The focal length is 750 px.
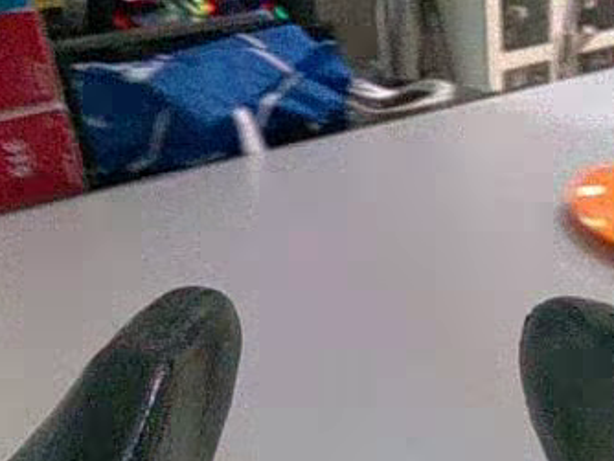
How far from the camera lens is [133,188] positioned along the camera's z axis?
813 millimetres

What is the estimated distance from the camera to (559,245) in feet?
1.721

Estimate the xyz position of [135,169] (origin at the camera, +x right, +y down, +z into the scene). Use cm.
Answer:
(-20.2, -7.1, 89.8)

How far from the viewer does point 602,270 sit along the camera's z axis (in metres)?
0.478

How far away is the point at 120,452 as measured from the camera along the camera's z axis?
0.212ft

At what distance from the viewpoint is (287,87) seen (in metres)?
0.935

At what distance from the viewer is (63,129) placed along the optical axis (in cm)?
83.6

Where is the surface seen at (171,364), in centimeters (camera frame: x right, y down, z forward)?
(-1.4, 1.4, 7.6)

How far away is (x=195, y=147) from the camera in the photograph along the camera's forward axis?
2.871 ft

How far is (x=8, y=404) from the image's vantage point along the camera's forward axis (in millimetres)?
416

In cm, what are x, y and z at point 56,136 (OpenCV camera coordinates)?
(-27.5, -10.2, 83.4)

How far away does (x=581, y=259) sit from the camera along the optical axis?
19.58 inches
